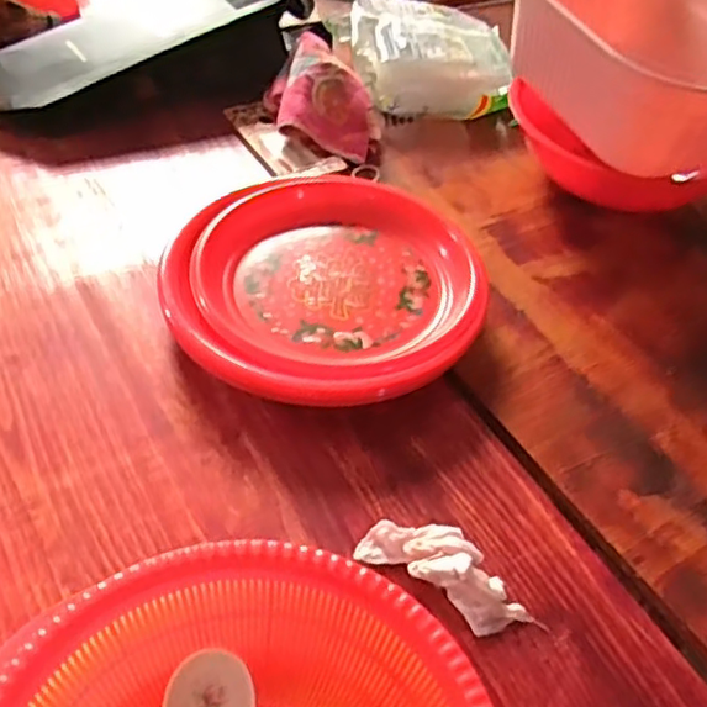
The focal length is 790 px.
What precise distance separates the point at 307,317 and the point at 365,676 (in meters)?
0.294

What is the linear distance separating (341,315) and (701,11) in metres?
0.517

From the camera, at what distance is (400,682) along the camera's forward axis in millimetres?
408

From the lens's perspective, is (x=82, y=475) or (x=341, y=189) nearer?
(x=82, y=475)

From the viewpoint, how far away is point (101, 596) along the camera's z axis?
0.386m

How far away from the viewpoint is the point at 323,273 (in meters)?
0.665

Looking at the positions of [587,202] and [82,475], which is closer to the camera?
[82,475]

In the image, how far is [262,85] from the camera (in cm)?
89.7

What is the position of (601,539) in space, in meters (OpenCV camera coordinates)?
(0.171, 0.128, 0.532)

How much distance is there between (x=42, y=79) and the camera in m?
0.812

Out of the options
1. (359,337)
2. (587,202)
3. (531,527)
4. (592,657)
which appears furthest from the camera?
(587,202)

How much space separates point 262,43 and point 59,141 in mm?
263

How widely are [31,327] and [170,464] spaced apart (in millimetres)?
180

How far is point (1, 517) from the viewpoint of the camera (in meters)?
0.517

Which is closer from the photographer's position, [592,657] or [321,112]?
[592,657]

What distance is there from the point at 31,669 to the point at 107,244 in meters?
0.428

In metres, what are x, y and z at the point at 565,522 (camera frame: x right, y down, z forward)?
(0.148, 0.118, 0.540)

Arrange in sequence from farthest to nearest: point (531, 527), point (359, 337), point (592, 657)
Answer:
1. point (359, 337)
2. point (531, 527)
3. point (592, 657)

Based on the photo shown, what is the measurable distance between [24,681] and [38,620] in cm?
3.0

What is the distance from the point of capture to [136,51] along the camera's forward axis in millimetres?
841

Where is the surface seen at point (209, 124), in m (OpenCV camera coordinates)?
(-0.152, -0.243, 0.846)

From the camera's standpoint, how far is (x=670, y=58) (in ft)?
2.844

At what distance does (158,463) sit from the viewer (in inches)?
21.73
